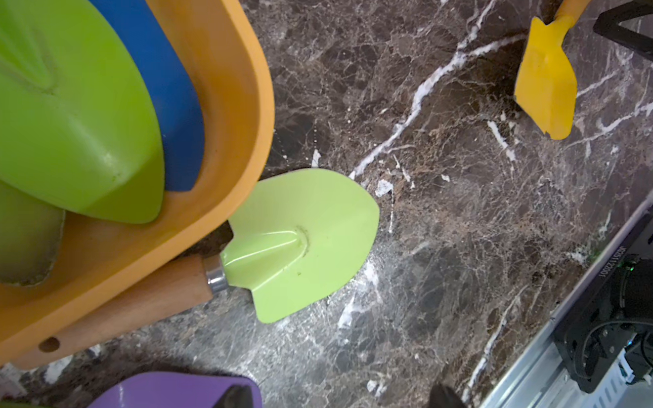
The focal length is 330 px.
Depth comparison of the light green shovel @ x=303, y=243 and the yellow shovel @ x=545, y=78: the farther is the yellow shovel.
